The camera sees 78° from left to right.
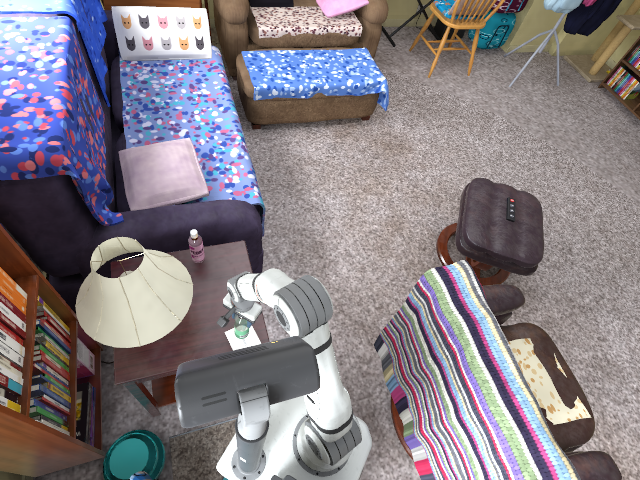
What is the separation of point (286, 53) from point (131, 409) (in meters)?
2.39

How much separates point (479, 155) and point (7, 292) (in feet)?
9.81

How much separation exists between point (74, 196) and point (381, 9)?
2609 mm

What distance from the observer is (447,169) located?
292.8cm

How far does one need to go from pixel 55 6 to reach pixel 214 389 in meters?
1.86

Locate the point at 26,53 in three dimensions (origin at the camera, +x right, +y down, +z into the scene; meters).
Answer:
(-1.065, -0.677, 1.443)

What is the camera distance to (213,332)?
1.38m

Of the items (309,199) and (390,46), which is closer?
(309,199)

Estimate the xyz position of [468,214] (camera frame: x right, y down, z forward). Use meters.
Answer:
(0.803, -0.138, 2.152)

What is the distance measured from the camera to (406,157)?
293.3cm

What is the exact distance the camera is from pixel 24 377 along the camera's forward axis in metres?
1.09

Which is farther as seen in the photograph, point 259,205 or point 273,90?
point 273,90

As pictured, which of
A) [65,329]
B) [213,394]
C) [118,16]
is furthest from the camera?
[118,16]

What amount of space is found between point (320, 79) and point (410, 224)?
3.766 feet

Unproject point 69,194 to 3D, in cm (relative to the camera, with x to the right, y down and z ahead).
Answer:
(-82.9, -15.1, 131.7)

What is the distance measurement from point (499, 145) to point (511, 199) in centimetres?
115.6

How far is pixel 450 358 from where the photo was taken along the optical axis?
43.94 inches

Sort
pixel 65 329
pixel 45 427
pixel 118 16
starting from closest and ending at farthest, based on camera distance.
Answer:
pixel 45 427
pixel 65 329
pixel 118 16

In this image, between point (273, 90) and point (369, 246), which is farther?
point (273, 90)

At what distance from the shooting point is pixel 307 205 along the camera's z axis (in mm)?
2527

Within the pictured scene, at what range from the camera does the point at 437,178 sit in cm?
285.6

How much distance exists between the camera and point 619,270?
262.5cm

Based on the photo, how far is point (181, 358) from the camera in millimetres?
1317
